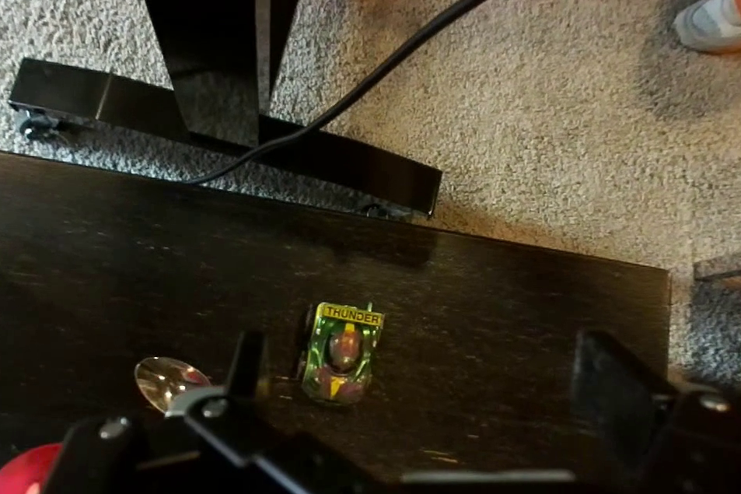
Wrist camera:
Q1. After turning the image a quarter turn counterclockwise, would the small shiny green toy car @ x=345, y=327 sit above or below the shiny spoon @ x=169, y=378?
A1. above

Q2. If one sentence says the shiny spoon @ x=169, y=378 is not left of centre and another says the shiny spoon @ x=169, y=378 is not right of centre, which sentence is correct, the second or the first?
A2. the second

